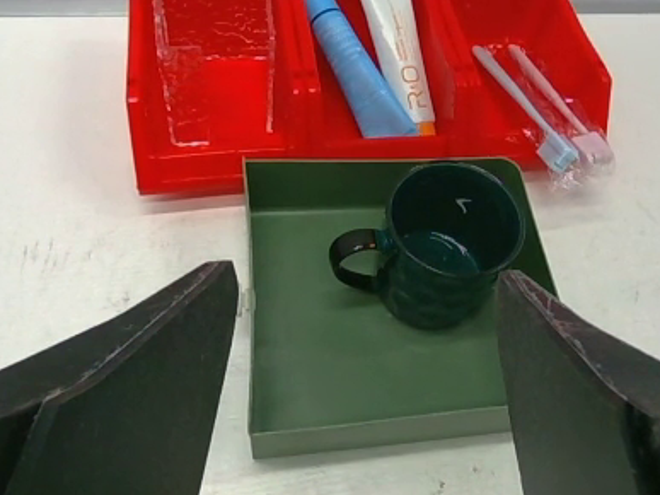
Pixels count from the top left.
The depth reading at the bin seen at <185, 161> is 474 mm.
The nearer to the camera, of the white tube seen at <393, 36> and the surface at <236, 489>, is the surface at <236, 489>.
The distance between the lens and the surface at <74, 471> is 81 mm.
